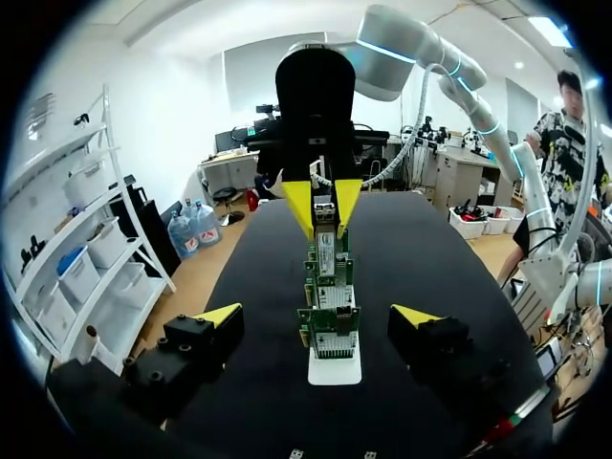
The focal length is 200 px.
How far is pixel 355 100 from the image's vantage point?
7.936 ft

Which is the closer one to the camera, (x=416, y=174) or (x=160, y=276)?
(x=160, y=276)

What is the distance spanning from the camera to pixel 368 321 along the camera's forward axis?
33.0cm

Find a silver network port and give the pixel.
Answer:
(327,252)

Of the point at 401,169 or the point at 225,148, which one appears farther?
the point at 225,148

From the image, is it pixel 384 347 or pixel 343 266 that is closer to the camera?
pixel 343 266

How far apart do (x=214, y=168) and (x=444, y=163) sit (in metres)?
3.284

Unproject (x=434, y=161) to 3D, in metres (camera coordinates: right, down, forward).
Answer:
(1.507, -0.919, 2.103)

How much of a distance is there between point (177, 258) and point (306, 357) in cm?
193.1

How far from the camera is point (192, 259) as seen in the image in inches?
69.05

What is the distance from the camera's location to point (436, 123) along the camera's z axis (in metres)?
2.363

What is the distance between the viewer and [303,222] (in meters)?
0.131

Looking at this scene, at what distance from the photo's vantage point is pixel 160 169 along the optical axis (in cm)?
168.9

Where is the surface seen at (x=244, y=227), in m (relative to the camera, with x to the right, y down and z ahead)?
(-0.825, -0.078, 2.242)

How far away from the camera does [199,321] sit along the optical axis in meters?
0.073

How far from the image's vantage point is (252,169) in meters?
3.124

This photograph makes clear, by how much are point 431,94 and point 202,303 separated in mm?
3836

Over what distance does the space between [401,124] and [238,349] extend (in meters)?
3.244
